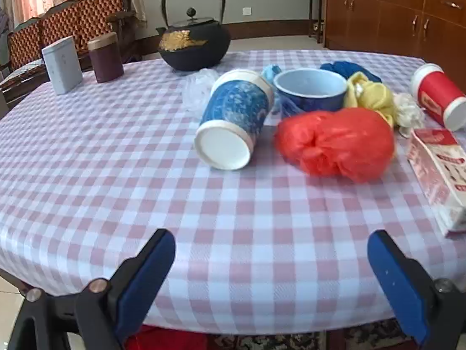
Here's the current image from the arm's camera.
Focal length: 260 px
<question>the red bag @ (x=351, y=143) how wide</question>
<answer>5.3 cm</answer>
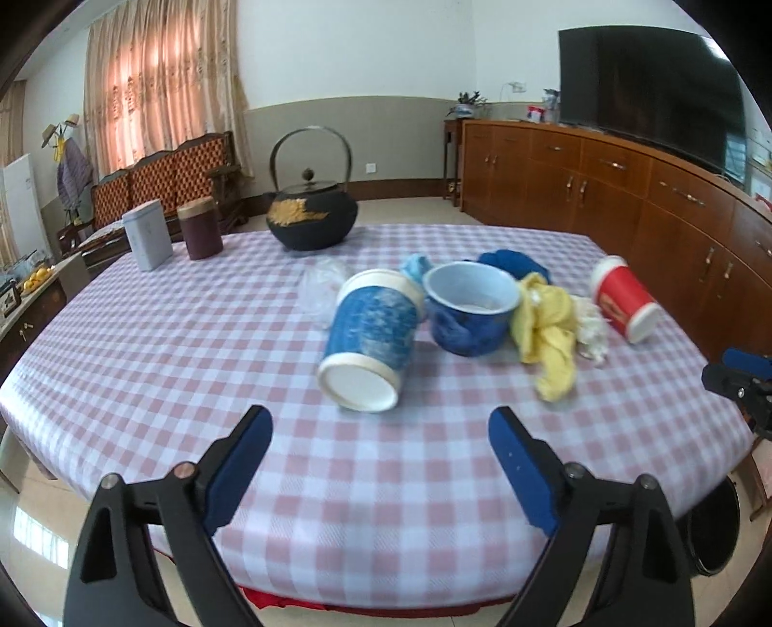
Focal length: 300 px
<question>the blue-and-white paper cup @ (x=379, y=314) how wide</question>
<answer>5.5 cm</answer>
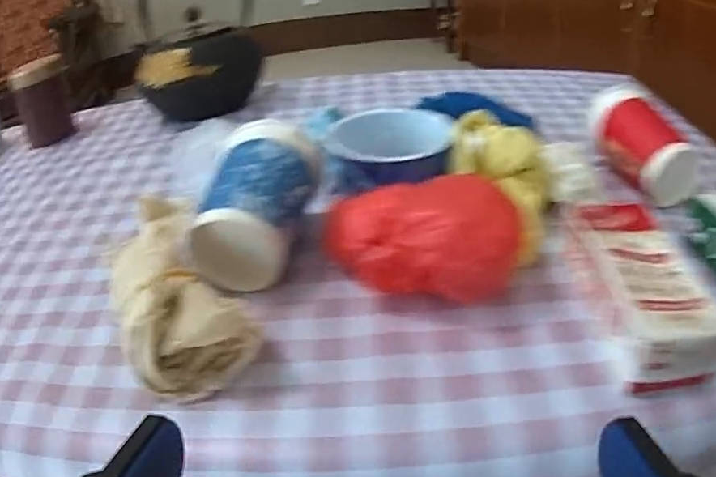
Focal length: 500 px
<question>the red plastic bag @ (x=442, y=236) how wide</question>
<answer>5.6 cm</answer>
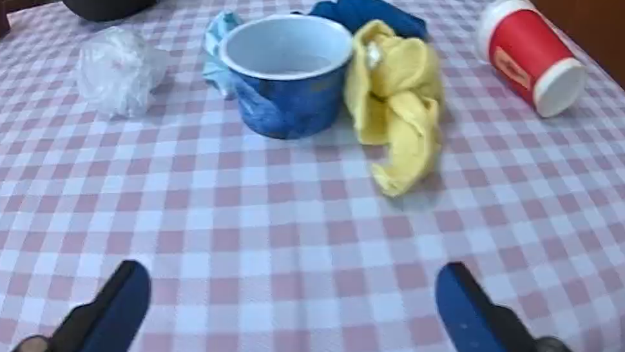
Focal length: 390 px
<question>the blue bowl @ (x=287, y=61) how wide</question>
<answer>6.4 cm</answer>
